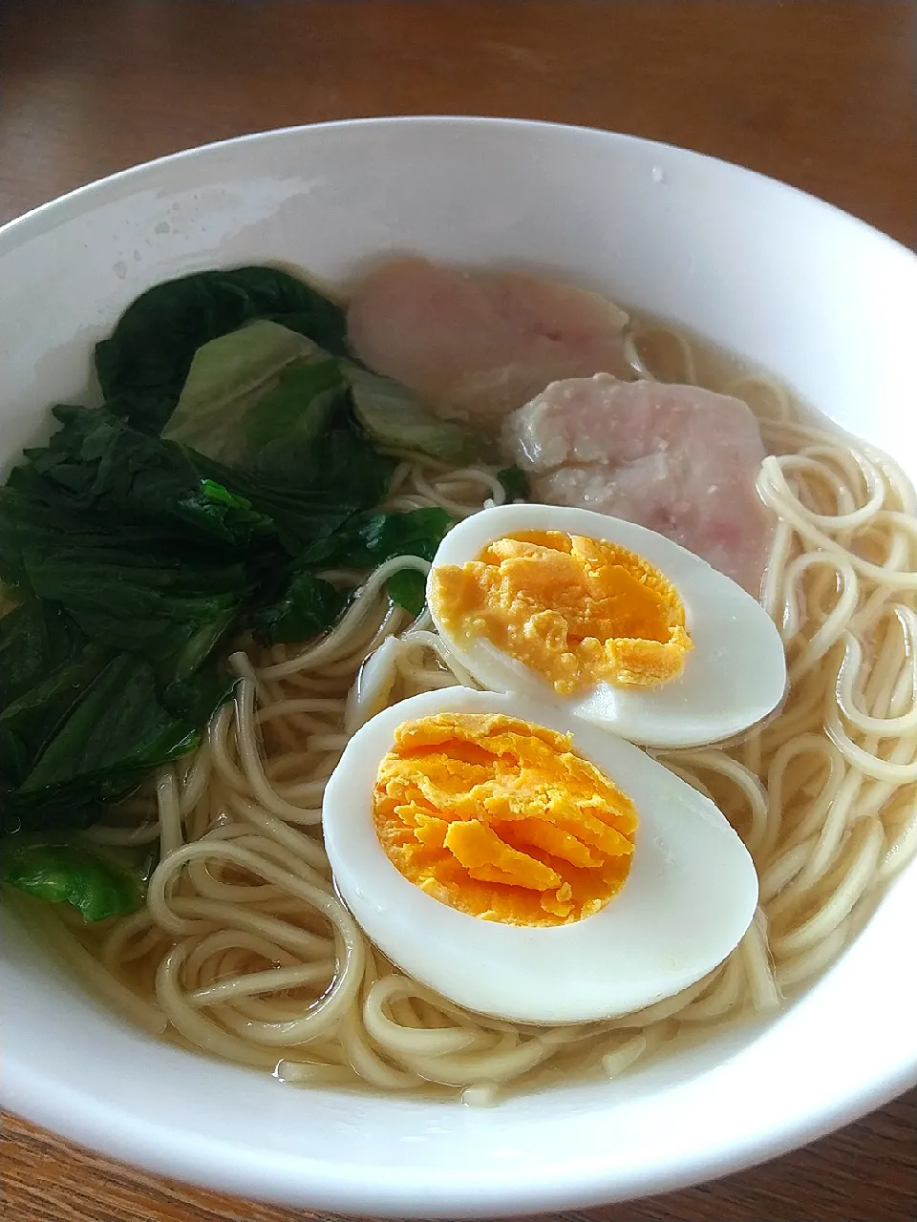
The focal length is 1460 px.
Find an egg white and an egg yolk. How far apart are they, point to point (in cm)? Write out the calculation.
Egg white: at (572, 958), depth ≈ 17.6 cm
Egg yolk: at (502, 819), depth ≈ 18.0 cm
Difference across the image ≈ 1.8 cm
Depth difference = 18.0 − 17.6 = 0.4 cm
Straight-line distance = √(difference across the image² + depth difference²) = √(1.8² + 0.4²) = 1.8 cm
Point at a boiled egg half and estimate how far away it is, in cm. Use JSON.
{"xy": [532, 859], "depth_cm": 17.9}
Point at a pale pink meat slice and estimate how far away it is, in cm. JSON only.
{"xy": [479, 334], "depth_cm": 25.7}
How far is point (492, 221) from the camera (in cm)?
25.9
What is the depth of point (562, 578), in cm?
20.5
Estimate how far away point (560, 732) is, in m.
0.194
